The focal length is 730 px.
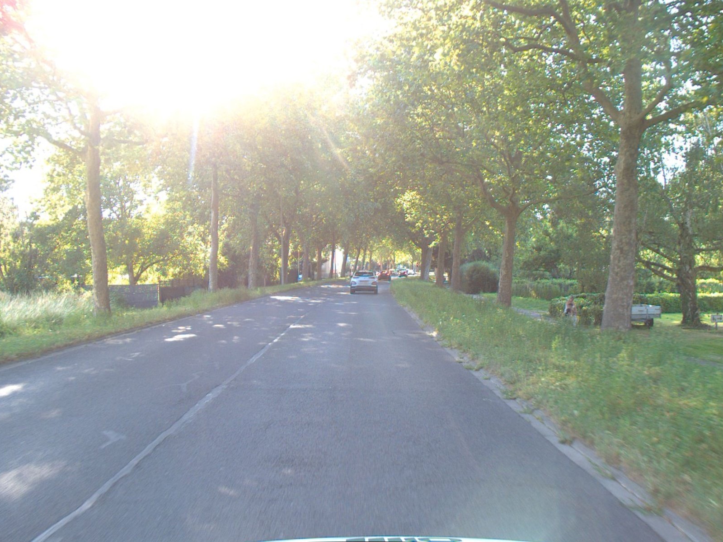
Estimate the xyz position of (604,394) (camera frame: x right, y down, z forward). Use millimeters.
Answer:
(2442, 1176, 7315)

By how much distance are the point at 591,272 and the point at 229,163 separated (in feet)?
56.8

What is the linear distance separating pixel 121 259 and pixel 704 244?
38.0 meters

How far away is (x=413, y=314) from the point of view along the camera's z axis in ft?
87.6

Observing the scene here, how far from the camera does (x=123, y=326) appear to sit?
18.2m

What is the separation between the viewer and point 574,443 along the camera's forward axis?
6580mm

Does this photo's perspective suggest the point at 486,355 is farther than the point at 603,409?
Yes

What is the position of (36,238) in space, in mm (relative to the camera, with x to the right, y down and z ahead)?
(-22346, -2108, 50307)

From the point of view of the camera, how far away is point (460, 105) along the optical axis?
23.9 m

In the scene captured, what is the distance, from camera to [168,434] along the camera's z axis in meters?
7.01

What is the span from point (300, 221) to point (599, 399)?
6525 cm

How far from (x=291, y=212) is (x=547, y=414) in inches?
2392

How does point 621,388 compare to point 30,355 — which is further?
point 30,355

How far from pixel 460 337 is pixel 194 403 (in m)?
7.20

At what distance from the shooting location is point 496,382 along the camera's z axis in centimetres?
1036

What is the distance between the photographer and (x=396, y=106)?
24.8 metres

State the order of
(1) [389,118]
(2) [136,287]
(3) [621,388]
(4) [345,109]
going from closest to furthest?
(3) [621,388]
(1) [389,118]
(4) [345,109]
(2) [136,287]

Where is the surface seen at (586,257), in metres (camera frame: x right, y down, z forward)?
(11.83, -0.67, 38.27)

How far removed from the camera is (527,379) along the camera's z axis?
380 inches

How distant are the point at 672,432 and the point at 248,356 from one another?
8.71 metres

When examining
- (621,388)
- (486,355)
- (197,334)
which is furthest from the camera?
(197,334)

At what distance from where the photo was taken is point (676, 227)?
34.4 meters
